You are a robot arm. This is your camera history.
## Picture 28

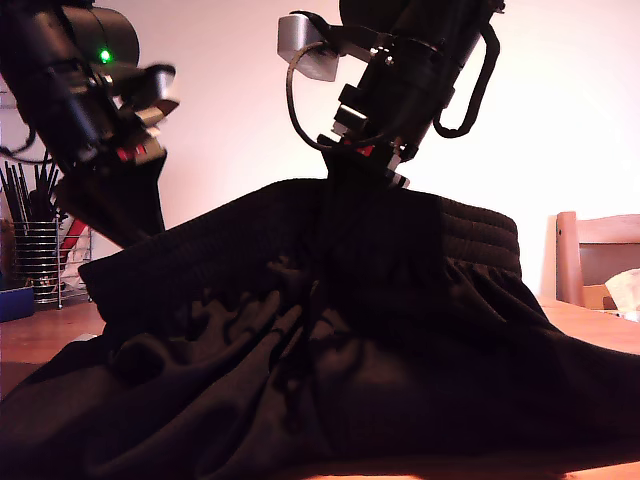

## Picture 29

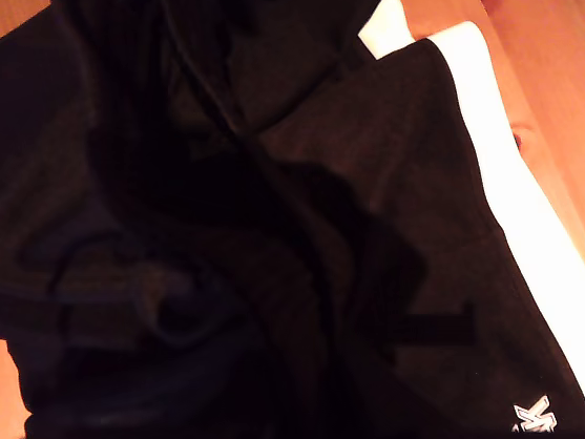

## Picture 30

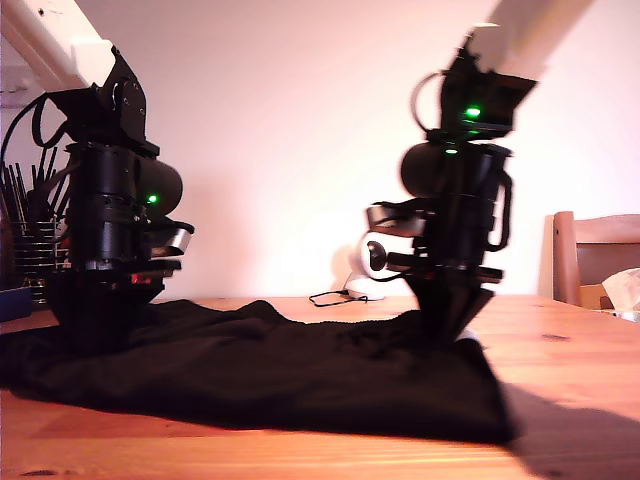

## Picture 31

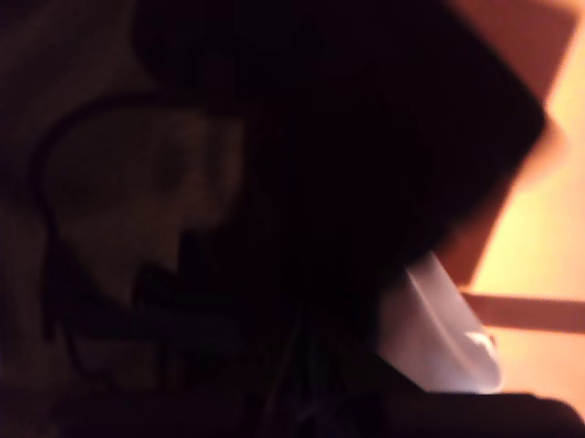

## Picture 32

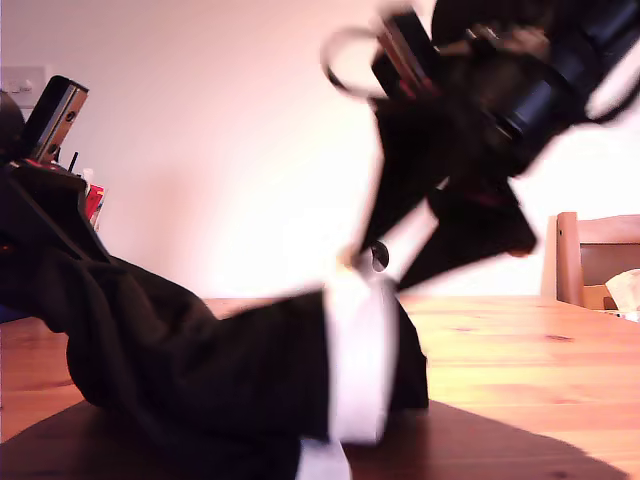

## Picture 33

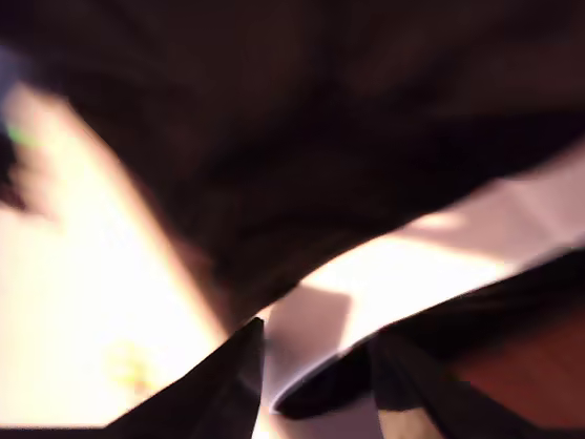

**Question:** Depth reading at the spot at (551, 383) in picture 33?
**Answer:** 0.187 m

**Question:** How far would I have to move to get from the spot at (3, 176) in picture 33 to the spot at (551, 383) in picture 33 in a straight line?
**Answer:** 0.404 m

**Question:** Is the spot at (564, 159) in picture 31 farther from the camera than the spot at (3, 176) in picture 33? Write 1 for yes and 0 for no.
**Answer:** 0

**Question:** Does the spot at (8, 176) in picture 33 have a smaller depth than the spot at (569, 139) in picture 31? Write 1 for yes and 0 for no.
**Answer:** 0

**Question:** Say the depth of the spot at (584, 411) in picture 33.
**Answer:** 0.178 m

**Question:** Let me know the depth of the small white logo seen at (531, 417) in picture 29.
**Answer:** 0.233 m

